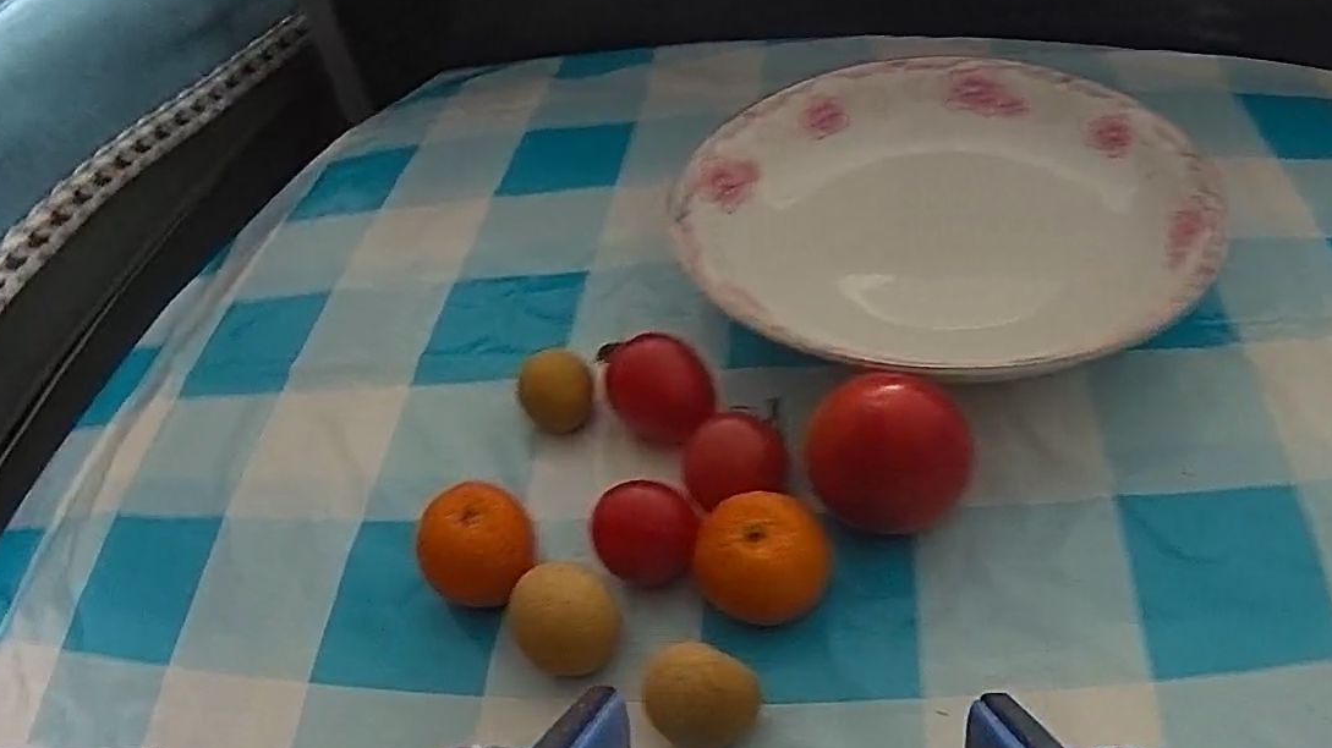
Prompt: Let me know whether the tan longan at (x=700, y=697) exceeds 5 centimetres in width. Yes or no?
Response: No

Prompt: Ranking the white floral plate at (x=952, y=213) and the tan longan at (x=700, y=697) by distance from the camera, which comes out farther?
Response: The white floral plate

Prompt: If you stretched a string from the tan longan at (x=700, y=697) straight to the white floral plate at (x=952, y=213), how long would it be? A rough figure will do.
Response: 20 centimetres

